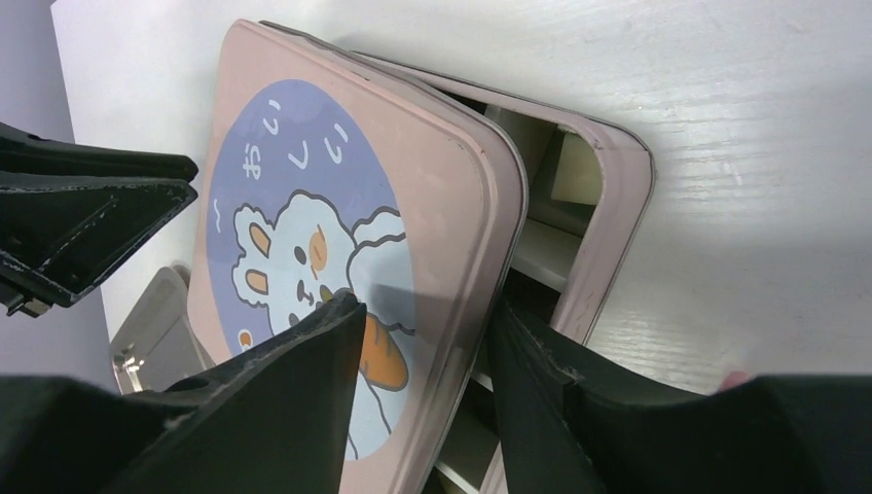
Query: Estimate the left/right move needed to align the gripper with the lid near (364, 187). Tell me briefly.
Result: For the lid near (364, 187): 0.019 metres to the left.
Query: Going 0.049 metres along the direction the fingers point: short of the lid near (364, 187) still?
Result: No
